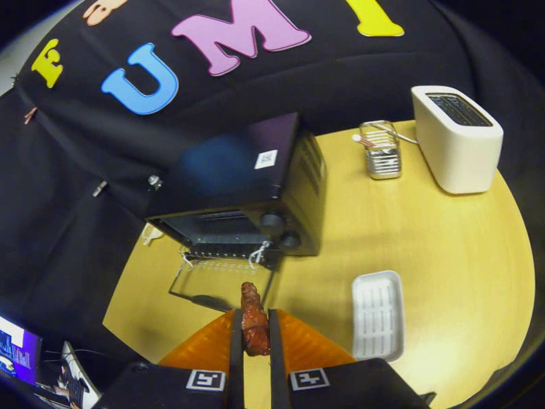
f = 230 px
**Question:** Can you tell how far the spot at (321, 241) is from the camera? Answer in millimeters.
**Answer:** 429 millimeters

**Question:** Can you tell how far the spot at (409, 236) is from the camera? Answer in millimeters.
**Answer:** 349 millimeters

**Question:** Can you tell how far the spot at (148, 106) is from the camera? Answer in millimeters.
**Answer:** 721 millimeters

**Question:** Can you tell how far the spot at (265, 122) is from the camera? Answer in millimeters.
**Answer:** 433 millimeters

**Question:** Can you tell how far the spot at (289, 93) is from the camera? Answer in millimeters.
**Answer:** 653 millimeters

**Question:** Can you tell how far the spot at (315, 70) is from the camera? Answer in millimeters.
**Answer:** 564 millimeters

